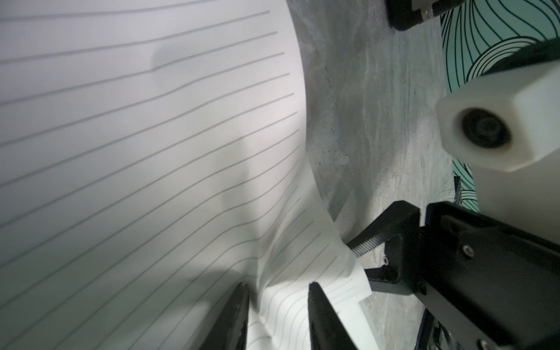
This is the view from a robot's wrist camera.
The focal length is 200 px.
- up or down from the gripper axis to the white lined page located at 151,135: Up.
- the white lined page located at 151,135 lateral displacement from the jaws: Left by 4.4 cm.
